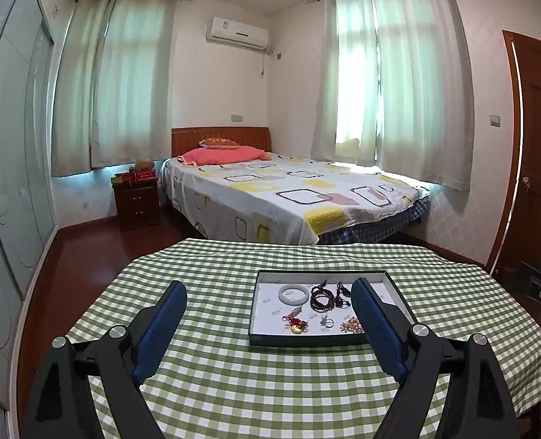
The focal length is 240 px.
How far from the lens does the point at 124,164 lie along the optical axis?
2030mm

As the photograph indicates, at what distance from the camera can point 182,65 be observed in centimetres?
213.4

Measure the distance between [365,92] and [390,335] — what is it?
224.1 cm

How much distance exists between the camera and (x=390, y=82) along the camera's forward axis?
5.208 feet

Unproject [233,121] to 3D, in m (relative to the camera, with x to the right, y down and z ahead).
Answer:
(-0.466, -1.258, 2.799)

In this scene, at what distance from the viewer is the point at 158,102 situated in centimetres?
204.6

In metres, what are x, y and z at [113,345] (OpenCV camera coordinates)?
(-0.056, 0.045, 0.060)

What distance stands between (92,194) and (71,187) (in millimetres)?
258

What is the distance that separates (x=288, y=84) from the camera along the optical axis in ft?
8.657

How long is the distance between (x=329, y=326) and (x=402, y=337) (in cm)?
39.3

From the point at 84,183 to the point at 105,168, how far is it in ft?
0.941

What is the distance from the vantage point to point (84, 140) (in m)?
1.644

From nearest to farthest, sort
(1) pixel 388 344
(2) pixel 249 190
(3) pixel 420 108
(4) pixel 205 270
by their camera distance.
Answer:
(1) pixel 388 344, (4) pixel 205 270, (2) pixel 249 190, (3) pixel 420 108

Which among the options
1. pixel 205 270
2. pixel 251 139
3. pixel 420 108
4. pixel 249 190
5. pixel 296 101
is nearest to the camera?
pixel 205 270

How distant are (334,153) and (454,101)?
1292 mm

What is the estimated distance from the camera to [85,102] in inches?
60.09

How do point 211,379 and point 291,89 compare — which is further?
point 291,89

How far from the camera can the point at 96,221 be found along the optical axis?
2021mm

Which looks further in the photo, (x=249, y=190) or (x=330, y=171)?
(x=330, y=171)

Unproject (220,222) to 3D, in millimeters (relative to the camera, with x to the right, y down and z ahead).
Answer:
(-281, 15, 1316)

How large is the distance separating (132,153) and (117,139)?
9.38 inches

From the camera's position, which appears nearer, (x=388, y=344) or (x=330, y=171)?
(x=388, y=344)

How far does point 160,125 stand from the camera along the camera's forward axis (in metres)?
2.137
